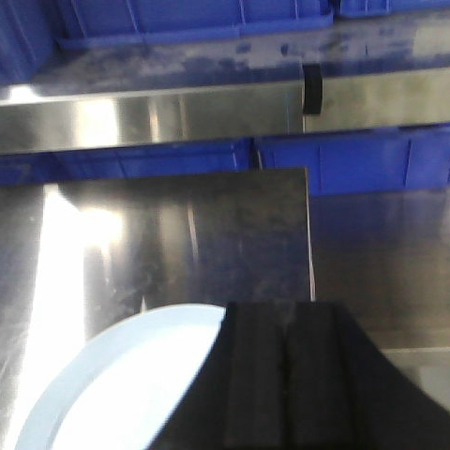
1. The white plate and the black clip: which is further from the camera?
black clip
